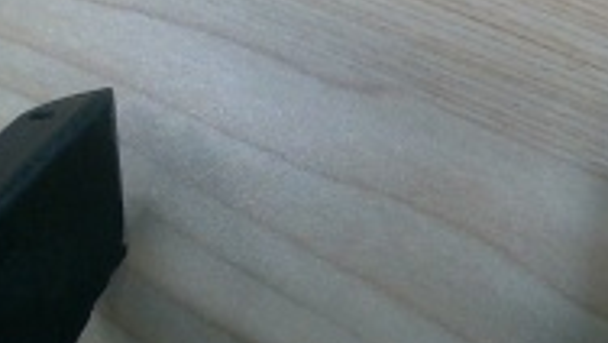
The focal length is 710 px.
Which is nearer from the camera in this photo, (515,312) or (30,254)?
(30,254)

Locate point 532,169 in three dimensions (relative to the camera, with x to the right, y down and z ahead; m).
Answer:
(0.034, 0.000, 0.106)

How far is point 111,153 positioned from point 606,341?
0.070m

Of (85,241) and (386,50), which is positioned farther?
(386,50)

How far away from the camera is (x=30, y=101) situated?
11.3 cm

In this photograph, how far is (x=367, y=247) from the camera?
0.336 ft

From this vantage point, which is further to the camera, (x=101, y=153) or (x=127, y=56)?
(x=127, y=56)

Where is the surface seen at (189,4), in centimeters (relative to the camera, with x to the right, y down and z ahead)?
(-2.0, -2.9, 11.9)

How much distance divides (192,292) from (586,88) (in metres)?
0.069

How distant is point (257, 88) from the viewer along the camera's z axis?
0.369 ft

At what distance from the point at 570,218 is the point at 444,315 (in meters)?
0.024

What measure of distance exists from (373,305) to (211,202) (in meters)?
0.028

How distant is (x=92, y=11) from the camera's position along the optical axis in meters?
0.119

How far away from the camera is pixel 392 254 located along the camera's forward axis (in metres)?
0.102

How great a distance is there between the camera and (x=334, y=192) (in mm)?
106

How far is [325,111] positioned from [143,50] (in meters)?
0.032

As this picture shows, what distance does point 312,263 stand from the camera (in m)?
0.102

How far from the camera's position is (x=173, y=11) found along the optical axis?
0.390ft

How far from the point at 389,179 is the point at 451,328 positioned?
0.023 m

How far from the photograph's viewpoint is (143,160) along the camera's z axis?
4.27 inches

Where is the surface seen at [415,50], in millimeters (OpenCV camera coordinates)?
(18, -20, 114)
